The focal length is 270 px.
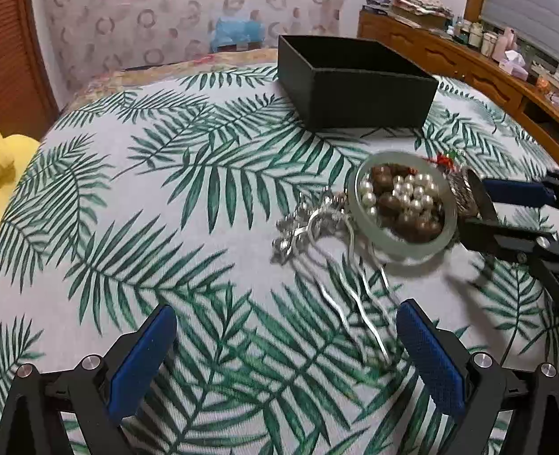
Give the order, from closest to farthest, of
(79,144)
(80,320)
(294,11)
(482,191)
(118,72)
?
(80,320), (482,191), (79,144), (118,72), (294,11)

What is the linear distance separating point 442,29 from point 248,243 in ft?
6.409

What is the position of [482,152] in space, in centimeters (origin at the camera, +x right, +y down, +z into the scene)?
(22.0, -8.2, 22.8)

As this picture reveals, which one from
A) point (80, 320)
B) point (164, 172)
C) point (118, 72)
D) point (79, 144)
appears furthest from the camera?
point (118, 72)

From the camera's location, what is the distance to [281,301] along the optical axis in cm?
13.2

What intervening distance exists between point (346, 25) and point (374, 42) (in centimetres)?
205.8

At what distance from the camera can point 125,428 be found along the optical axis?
86 millimetres

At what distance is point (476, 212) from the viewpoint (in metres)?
0.130

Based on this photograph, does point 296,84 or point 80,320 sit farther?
point 296,84

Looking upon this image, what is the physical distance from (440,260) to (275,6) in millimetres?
2132

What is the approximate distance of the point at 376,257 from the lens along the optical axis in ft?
0.470

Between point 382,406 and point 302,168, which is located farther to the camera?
point 302,168

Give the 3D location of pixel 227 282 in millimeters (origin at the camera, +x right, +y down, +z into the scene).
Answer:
(-27, 28, 138)

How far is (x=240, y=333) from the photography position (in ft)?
0.398

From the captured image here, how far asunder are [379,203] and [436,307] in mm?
67

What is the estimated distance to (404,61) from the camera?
0.233 metres

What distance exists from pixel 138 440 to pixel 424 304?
0.161 m

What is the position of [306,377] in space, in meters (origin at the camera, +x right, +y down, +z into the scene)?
(0.012, 0.067, 0.109)

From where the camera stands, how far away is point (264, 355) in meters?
0.115

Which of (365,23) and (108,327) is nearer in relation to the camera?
(108,327)

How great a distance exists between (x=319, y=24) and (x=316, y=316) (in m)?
2.232

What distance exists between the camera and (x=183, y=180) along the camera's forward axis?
7.21 inches

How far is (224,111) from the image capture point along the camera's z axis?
0.799 feet
